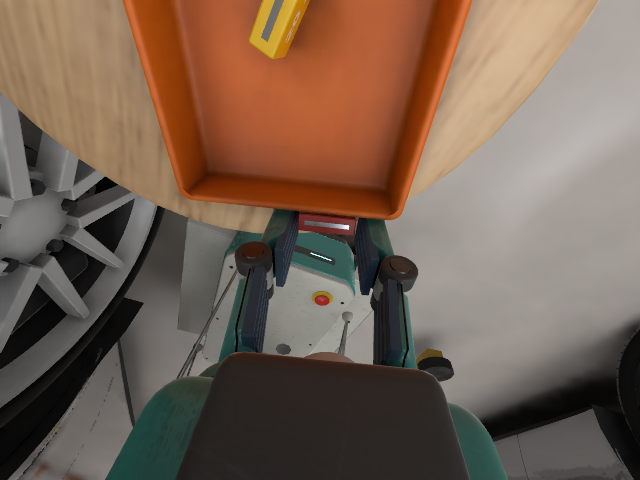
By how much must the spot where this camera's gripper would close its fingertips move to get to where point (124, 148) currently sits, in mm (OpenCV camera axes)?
(-115, -49, 6)

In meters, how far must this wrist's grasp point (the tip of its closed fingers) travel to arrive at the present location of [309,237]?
0.469

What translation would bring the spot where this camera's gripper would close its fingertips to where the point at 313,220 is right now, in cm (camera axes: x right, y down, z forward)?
(-0.7, -0.7, -1.2)

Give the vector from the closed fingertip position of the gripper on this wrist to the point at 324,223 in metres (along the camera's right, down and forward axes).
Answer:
(-0.002, -0.006, -0.012)

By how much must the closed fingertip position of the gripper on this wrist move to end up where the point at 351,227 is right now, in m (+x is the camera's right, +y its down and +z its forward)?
(0.012, -0.004, -0.011)

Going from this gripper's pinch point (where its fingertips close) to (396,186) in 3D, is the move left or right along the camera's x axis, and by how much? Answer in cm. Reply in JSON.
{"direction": "right", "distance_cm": 3.4}

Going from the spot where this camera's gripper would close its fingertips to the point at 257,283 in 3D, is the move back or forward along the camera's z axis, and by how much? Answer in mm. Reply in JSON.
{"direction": "back", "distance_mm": 46}

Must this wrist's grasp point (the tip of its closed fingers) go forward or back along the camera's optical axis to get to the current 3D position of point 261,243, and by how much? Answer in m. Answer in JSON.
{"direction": "back", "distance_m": 0.030}

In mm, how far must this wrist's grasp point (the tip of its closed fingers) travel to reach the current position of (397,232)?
611

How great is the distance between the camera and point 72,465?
0.680m

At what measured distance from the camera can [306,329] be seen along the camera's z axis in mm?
649

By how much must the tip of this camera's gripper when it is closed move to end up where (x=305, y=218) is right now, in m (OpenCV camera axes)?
(-0.011, -0.008, -0.012)

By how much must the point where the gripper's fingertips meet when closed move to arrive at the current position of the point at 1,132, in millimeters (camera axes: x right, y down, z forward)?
(-323, -105, 115)

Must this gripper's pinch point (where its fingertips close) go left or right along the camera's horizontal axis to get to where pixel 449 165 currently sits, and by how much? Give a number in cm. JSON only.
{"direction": "right", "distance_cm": 6.6}

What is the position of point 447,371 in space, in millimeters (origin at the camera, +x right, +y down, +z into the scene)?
(452, 466, 891)

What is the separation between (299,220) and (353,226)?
2.7cm

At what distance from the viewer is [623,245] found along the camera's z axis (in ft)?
2.247

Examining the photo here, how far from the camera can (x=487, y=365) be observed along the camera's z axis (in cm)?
111.5
